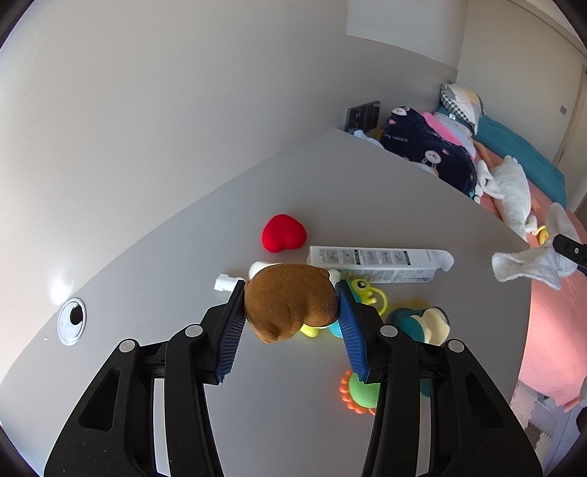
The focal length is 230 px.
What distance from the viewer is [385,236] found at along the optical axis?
0.273m

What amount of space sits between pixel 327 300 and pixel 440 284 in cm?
20.9

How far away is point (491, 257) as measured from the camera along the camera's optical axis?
0.255 m

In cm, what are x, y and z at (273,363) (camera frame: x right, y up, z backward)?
(-1.8, -10.8, -17.9)

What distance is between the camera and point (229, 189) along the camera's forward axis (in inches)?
12.60

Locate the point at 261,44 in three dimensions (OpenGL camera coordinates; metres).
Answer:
(-0.042, 0.256, -0.224)

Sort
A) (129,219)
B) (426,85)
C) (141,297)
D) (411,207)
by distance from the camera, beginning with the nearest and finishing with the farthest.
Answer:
(141,297)
(129,219)
(411,207)
(426,85)

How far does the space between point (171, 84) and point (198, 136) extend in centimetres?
7.9

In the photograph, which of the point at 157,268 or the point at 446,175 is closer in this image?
the point at 157,268

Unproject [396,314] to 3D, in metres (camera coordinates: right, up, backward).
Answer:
(0.100, -0.074, -0.200)

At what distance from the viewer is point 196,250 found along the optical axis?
252mm

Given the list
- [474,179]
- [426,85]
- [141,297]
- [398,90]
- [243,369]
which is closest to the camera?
[243,369]

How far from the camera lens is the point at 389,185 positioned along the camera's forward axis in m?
0.341

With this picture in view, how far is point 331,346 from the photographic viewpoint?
0.624 ft

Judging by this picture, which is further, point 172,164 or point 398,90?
point 398,90

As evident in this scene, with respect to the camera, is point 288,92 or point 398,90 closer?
point 288,92

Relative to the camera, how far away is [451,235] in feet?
0.913

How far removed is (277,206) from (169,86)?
203 millimetres

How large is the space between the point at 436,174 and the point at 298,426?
1.851 feet

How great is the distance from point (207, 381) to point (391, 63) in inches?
29.65

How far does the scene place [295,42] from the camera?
25.5 centimetres

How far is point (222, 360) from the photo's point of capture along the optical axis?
69 millimetres

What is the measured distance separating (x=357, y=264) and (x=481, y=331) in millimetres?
183
